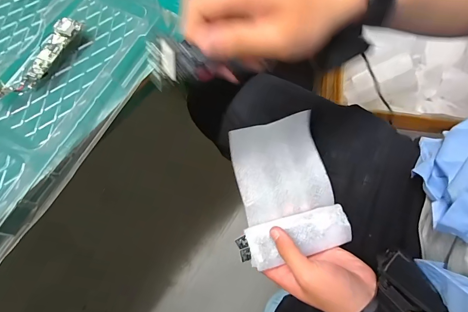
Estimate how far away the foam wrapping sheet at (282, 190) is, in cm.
36.5
